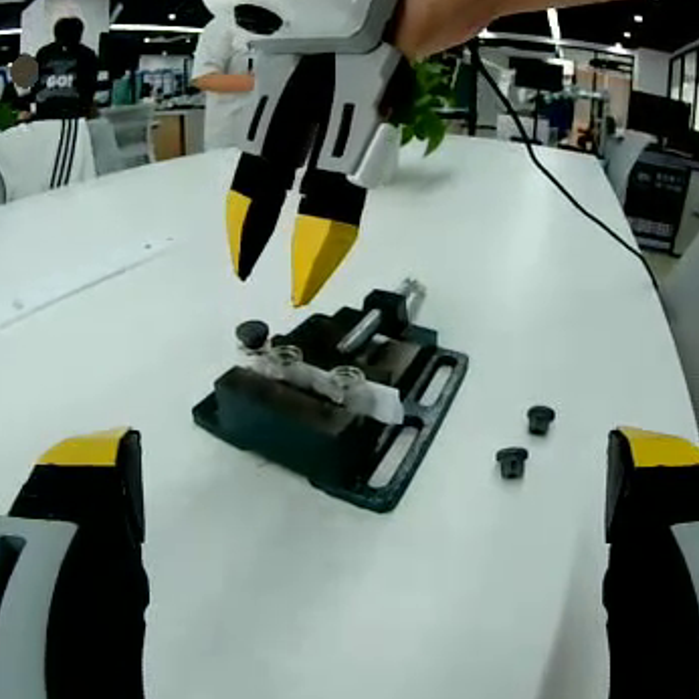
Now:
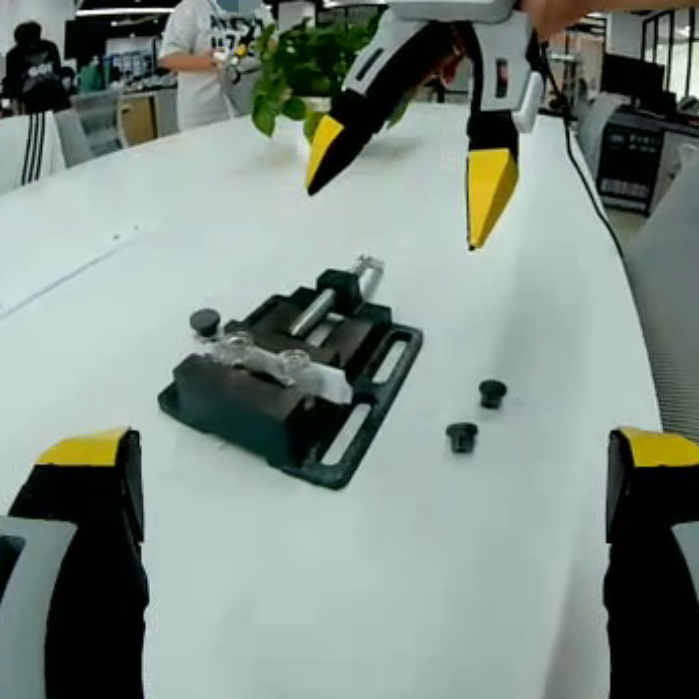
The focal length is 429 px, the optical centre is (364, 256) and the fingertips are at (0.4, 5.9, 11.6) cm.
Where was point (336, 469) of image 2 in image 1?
[384, 492]
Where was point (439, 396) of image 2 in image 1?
[484, 422]
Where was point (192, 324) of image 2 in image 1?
[238, 335]
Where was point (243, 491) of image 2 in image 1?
[284, 510]
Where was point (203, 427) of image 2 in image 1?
[242, 443]
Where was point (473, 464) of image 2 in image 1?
[523, 490]
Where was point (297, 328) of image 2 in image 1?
[345, 346]
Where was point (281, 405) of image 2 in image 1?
[331, 423]
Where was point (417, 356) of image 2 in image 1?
[463, 381]
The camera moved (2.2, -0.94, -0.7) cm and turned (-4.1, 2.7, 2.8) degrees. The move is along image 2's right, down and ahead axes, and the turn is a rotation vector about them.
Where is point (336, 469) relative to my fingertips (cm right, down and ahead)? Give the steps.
Same point in image 1: (384, 492)
Lens distortion: too large to triangulate
Depth ≈ 21.7 cm
Right of the camera ≈ -1.6 cm
Down from the camera ≈ 11.9 cm
Offset = (right, down, depth) - fingertips = (-1.6, 11.9, 21.7) - (0.4, 5.9, 11.6) = (-2.0, 6.0, 10.1) cm
Is that point where the fingertips would close? no
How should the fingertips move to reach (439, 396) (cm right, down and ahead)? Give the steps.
Same point in image 1: (484, 422)
Lens distortion: too large to triangulate
Depth ≈ 28.0 cm
Right of the camera ≈ 5.1 cm
Down from the camera ≈ 9.7 cm
Offset = (right, down, depth) - fingertips = (5.1, 9.7, 28.0) - (0.4, 5.9, 11.6) = (4.7, 3.8, 16.4) cm
Is that point where the fingertips would close? no
